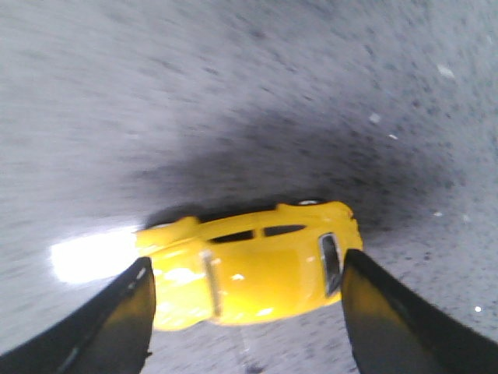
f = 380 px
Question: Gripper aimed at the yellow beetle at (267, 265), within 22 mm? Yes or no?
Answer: yes

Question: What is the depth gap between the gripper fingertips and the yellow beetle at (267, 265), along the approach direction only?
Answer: Around 26 mm forward.

